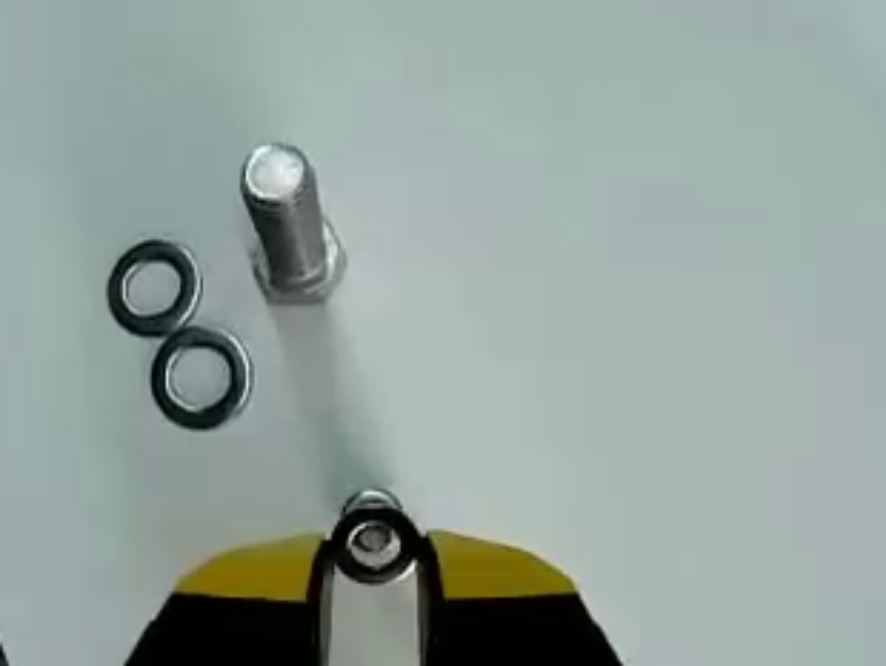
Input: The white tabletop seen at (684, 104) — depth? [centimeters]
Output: About 24 cm from the camera.
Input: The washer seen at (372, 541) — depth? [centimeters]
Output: About 12 cm from the camera.
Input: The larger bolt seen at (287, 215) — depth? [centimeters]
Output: About 15 cm from the camera.
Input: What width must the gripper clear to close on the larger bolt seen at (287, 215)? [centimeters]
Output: Somewhere near 2 cm.
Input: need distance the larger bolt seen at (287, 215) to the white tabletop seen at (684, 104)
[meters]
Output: That's roughly 0.20 m.
